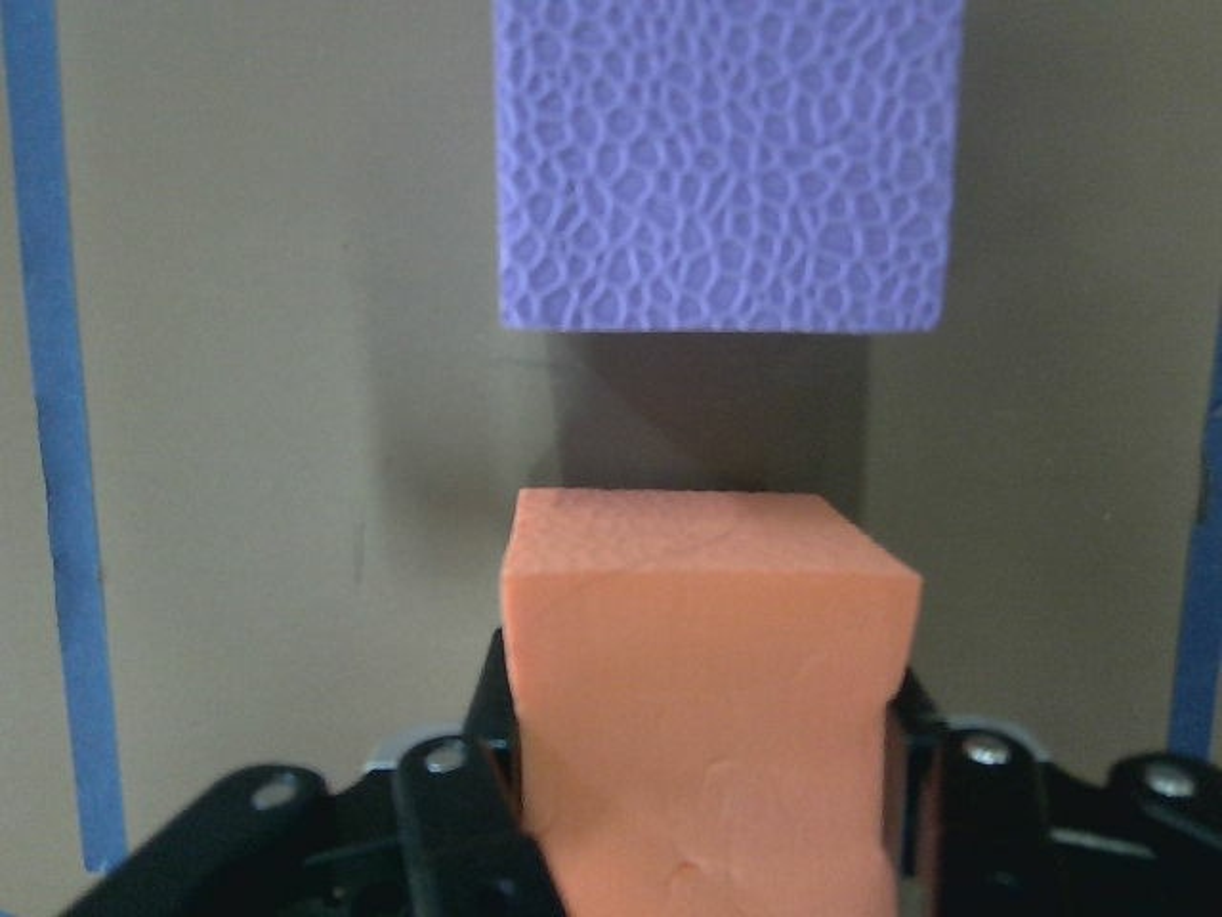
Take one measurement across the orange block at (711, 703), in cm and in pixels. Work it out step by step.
True size ≈ 5.3 cm
Edge pixels: (516, 703), (884, 703)
Size in pixels = 884 − 516 = 368 px
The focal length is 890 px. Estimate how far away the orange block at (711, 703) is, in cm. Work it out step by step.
Depth = focal length × true size ÷ size in pixels = 890 × 5.3 ÷ 368 = 12.8 cm
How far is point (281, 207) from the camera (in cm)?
17.7
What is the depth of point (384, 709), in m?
0.195
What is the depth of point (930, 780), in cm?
11.3
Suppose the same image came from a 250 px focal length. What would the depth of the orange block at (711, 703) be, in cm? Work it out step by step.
Depth = focal length × true size ÷ size in pixels = 250 × 5.3 ÷ 368 = 3.6 cm
